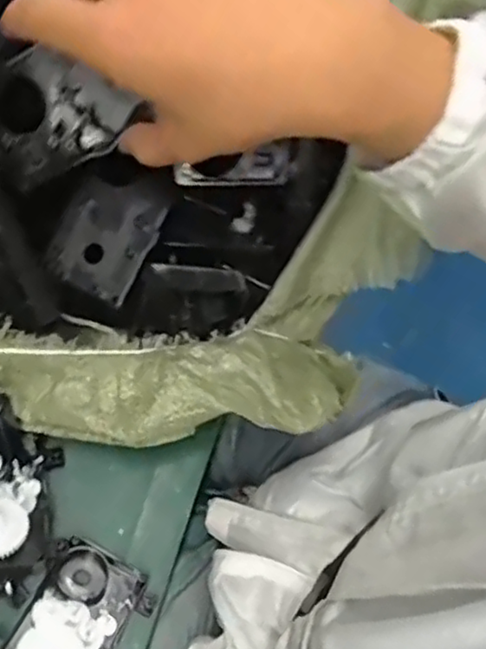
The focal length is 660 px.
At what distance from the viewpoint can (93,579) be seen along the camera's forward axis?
418 millimetres

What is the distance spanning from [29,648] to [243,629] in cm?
18.3

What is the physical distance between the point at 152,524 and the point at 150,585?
4.1cm

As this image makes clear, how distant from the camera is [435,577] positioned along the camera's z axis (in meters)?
0.30

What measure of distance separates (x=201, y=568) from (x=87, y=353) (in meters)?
0.25

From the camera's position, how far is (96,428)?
401 millimetres

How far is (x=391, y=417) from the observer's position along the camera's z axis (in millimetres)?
559

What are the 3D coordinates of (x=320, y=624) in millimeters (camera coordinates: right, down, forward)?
(47, 185, 387)

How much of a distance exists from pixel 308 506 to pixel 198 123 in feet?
1.06

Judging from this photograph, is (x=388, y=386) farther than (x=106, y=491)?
Yes

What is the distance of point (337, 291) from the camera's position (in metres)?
0.45

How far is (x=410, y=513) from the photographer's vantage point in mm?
373

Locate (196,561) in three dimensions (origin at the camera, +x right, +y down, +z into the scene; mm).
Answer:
(-41, 212, 556)

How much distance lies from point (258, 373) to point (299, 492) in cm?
17.1

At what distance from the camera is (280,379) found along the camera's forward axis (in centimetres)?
41.9

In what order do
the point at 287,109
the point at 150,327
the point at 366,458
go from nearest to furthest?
the point at 287,109 → the point at 150,327 → the point at 366,458

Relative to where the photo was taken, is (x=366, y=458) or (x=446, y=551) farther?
(x=366, y=458)

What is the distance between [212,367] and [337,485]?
0.593 feet

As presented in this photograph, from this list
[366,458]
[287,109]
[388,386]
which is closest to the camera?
[287,109]

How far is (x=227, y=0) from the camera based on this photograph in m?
0.29

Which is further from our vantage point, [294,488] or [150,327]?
[294,488]

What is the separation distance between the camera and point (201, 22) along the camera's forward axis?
0.969 feet

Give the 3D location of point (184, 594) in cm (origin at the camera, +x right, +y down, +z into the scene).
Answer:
(-5.1, 23.7, 54.0)
